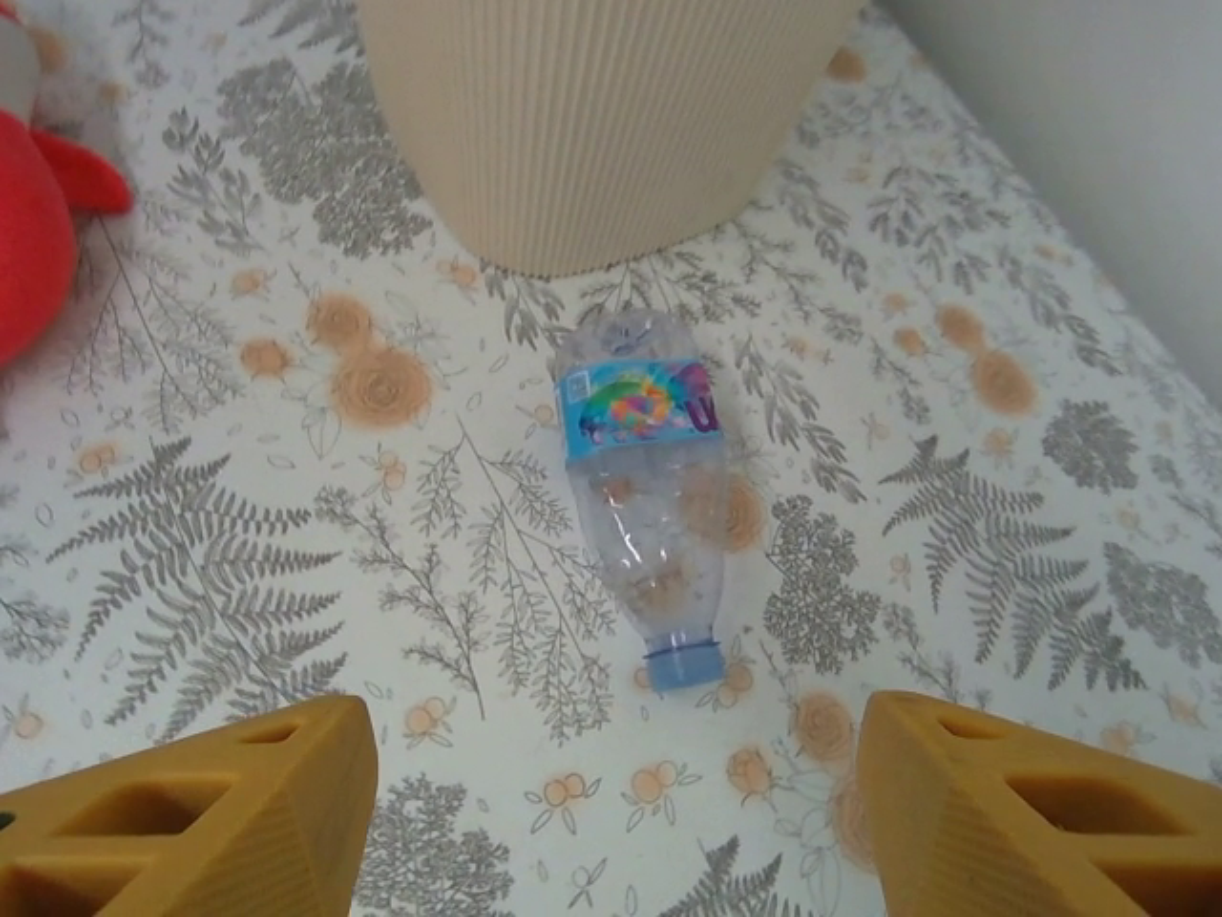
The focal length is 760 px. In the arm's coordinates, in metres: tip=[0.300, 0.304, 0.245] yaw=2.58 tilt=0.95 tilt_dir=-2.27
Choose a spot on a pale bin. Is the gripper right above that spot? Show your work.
Pale bin: pixel (579, 134)
Where the gripper would land: (508, 807)
Gap right in the picture ≈ 0.008 m
Gap up in the picture ≈ 0.248 m
Picture right, in the arm's axes = (cos(yaw), sin(yaw)) = (cos(2.58), sin(2.58)) = (-0.846, 0.533)
Picture up, in the arm's axes = (-sin(yaw), cos(yaw)) = (-0.533, -0.846)
Move = gap right * picture right + gap up * picture up = 0.008 * (-0.846, 0.533) + 0.248 * (-0.533, -0.846) = (-0.139, -0.206) m
Target = tip + move = (0.300, 0.304) + (-0.139, -0.206) = (0.161, 0.098) m
Distance to move = sqrt((-0.139)^2 + (-0.206)^2) = 0.249 m
Lined up (within 0.02 m)? 0.249 >= 0.02, so no
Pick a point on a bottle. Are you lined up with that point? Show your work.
Bottle: pixel (634, 396)
Where the gripper would land: (508, 807)
Gap right in the picture ≈ 0.041 m
Gap up in the picture ≈ 0.157 m
Picture right, in the arm's axes = (cos(yaw), sin(yaw)) = (cos(2.58), sin(2.58)) = (-0.846, 0.533)
Picture up, in the arm's axes = (-sin(yaw), cos(yaw)) = (-0.533, -0.846)
Move = gap right * picture right + gap up * picture up = 0.041 * (-0.846, 0.533) + 0.157 * (-0.533, -0.846) = (-0.118, -0.111) m
Target = tip + move = (0.300, 0.304) + (-0.118, -0.111) = (0.182, 0.193) m
Distance to move = sqrt((-0.118)^2 + (-0.111)^2) = 0.162 m
Lined up (within 0.02 m)? 0.162 >= 0.02, so no
